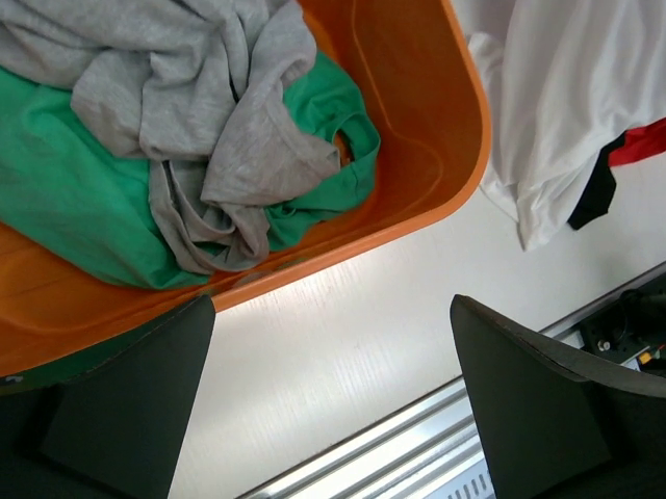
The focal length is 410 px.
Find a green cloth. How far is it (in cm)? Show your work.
Location: (75, 198)
Edge pixels: (42, 244), (118, 158)
Span in the image = √((118 − 42)² + (244 − 158)²) = 115 px
True span ≈ 8.2 cm
Distance from the camera = focal length × true span / span in the image = 410 × 8.2 / 115 = 29.2 cm
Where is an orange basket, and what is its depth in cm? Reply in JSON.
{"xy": [403, 51], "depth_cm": 32.8}
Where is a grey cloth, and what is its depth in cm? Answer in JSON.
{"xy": [177, 82], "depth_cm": 25.6}
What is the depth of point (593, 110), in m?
0.409
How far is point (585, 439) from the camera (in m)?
0.069
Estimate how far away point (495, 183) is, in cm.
48.8
